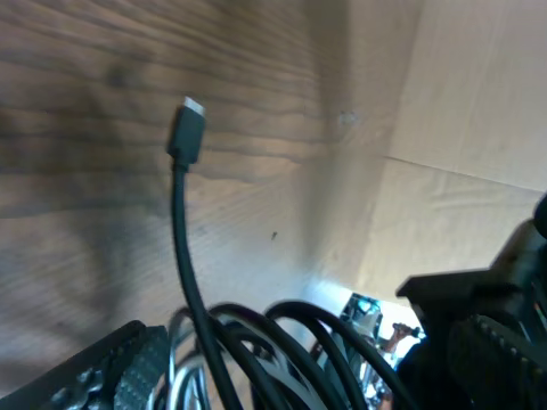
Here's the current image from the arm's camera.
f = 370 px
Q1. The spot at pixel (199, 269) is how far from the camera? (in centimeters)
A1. 24.2

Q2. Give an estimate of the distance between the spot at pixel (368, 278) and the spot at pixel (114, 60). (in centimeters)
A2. 97.3

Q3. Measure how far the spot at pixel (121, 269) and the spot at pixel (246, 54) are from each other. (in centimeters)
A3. 14.2

